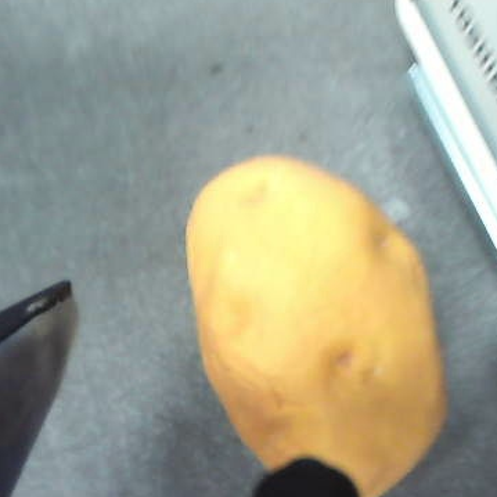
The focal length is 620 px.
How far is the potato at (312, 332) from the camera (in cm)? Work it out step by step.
Real size ~ 5.7 cm
Opposite edges: (201, 352), (432, 311)
Size in the image = sqrt((432 - 201)**2 + (352 - 311)**2) = 235 px
Depth = focal length * real size / size in the image = 620 * 5.7 / 235 = 15.0 cm
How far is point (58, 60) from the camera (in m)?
0.217
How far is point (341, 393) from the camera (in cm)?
13.5
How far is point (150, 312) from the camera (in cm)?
18.7
